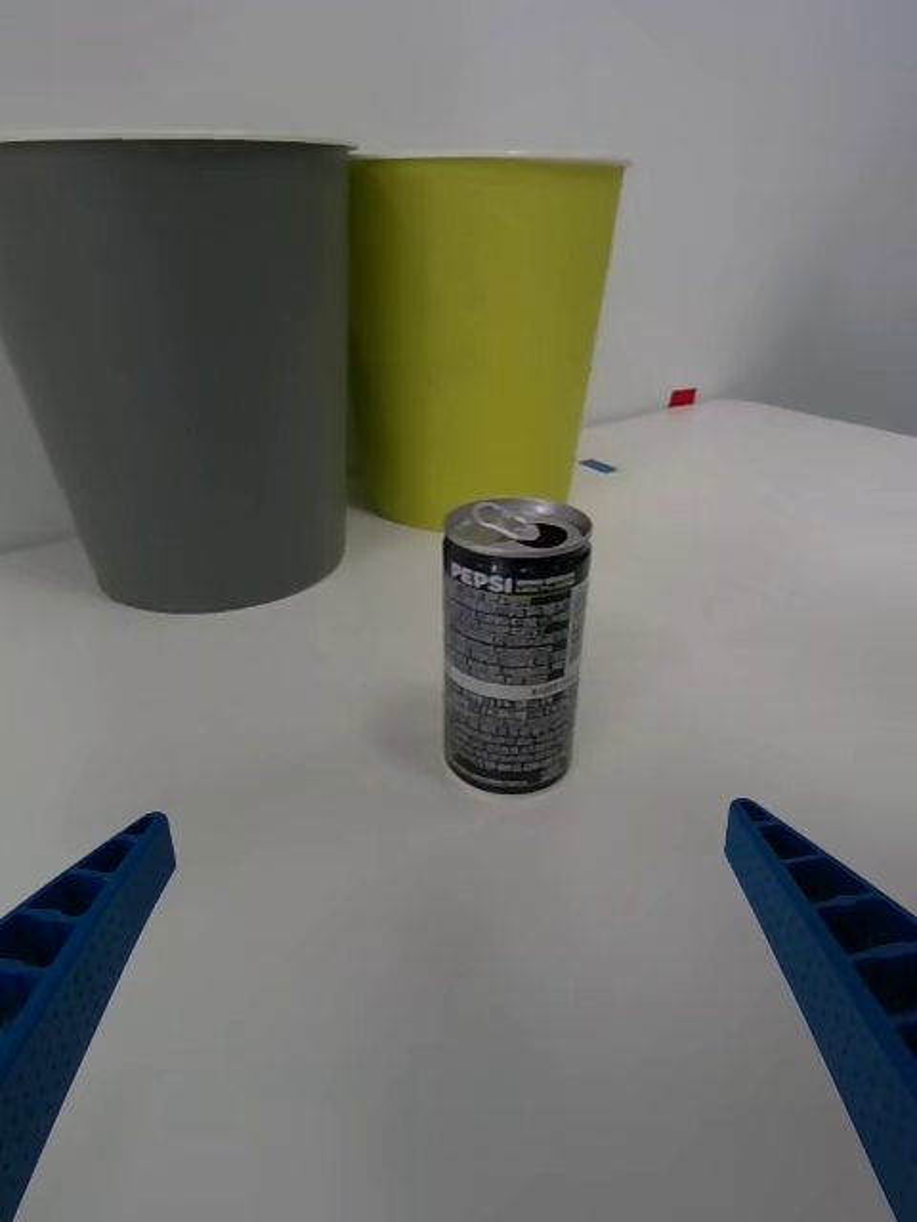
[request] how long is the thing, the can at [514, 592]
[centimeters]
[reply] around 11.1 cm
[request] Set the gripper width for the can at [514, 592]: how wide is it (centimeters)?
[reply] 4.8 cm wide.
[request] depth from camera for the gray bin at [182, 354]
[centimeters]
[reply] About 34.8 cm from the camera.
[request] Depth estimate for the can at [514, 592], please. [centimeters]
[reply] Estimated at 24.6 cm.
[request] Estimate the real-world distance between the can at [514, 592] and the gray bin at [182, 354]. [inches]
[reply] Just about 8.4 in.
